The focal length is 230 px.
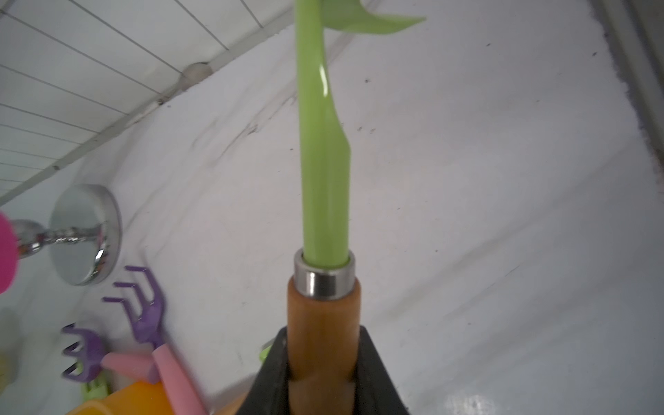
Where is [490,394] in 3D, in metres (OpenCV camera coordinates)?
(0.134, 0.140, 0.186)

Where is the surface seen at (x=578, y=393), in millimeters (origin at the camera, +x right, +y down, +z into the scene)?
(185, 126, 169)

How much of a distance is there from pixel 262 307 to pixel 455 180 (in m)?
0.23

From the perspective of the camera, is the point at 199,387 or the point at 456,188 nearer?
the point at 456,188

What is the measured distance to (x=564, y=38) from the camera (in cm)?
18.5

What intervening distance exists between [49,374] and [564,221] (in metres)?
0.74

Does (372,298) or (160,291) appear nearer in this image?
(372,298)

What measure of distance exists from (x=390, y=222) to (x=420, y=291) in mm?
62

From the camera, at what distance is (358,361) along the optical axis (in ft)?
0.25

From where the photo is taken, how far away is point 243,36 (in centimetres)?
28.3

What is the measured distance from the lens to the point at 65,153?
433 mm

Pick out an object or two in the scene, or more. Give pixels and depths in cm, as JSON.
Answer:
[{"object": "light green rake", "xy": [323, 161], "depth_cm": 5.7}]

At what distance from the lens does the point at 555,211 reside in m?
0.18

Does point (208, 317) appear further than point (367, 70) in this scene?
Yes

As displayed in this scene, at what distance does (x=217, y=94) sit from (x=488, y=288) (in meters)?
0.36

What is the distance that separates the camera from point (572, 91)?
181 millimetres

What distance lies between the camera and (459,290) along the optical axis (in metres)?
0.20

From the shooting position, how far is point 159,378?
11.68 inches
